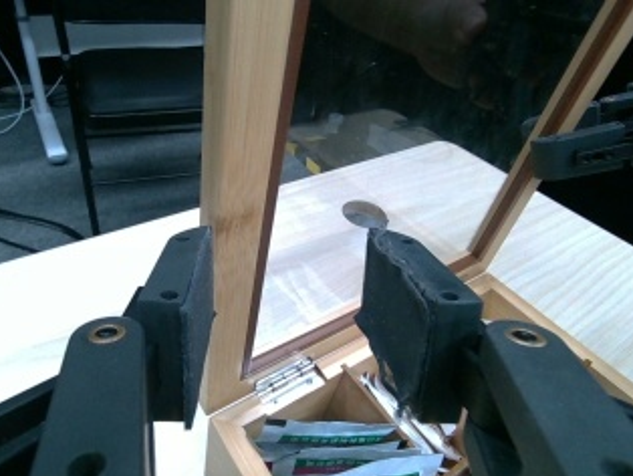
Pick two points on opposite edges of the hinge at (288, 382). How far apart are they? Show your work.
Actual size: about 3.4 cm
Edges: (260, 397), (314, 369)
Apparent size = sqrt((314 - 260)^2 + (397 - 369)^2) = 61 px
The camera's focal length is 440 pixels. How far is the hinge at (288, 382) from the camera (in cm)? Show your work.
Depth = focal length * actual size / apparent size = 440 * 3.4 / 61 = 24.5 cm
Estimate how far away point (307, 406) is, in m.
0.237
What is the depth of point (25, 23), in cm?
155.3
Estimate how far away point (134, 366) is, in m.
0.062
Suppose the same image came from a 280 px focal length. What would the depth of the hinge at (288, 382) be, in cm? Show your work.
Depth = focal length * actual size / apparent size = 280 * 3.4 / 61 = 15.6 cm
